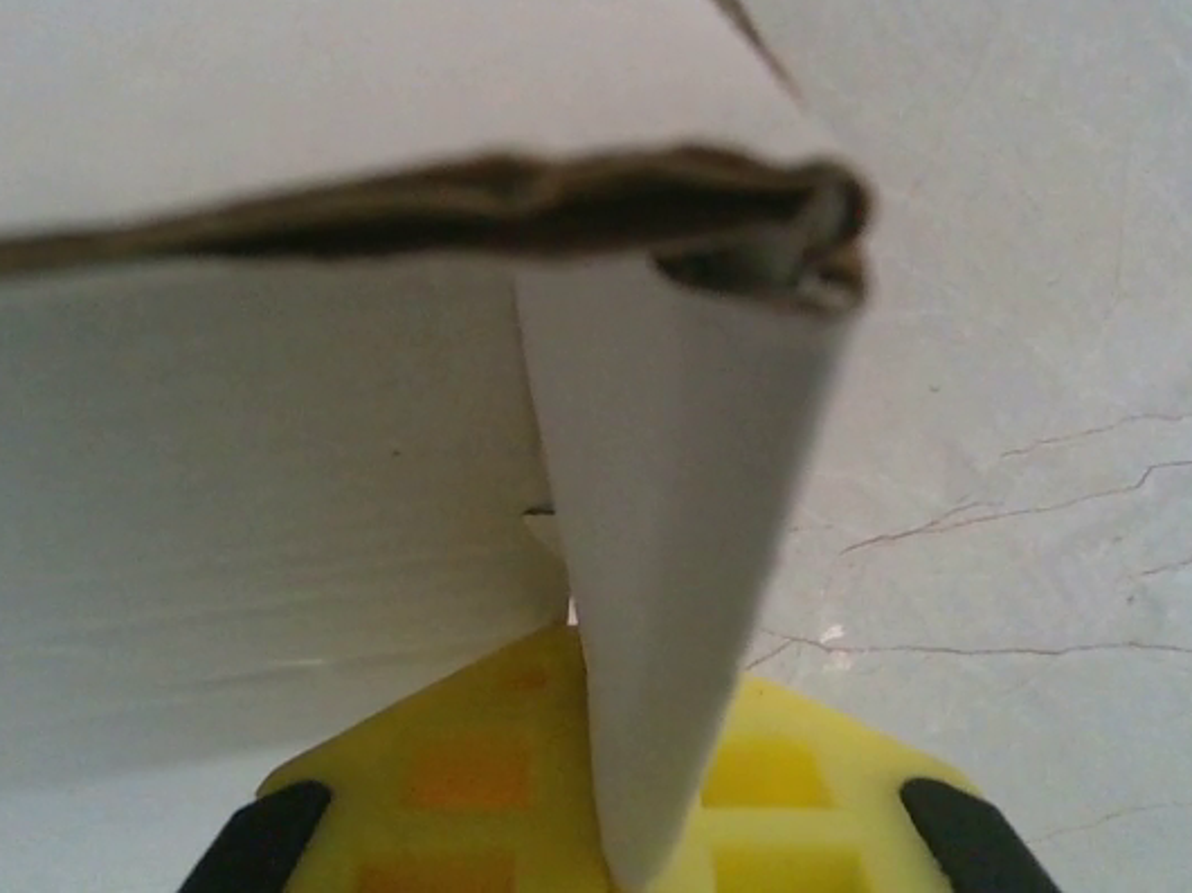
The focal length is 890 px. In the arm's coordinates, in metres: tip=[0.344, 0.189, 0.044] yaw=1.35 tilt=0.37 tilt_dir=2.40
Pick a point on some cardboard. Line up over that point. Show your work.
Cardboard: pixel (322, 257)
Going straight down, the gripper lands at: (574, 589)
Error right in the image ≈ -0.029 m
Error up in the image ≈ 0.045 m
Image right, in the arm's axes = (cos(yaw), sin(yaw)) = (cos(1.35), sin(1.35)) = (0.219, 0.976)
Image up, in the arm's axes = (-sin(yaw), cos(yaw)) = (-0.976, 0.219)
Move = error right * image right + error up * image up = -0.029 * (0.219, 0.976) + 0.045 * (-0.976, 0.219) = (-0.050, -0.018) m
Target = tip + move = (0.344, 0.189) + (-0.050, -0.018) = (0.294, 0.171) m
Distance to move = sqrt((-0.050)^2 + (-0.018)^2) = 0.053 m
Lined up before the move (within 0.02 m)? 0.053 >= 0.02, so no
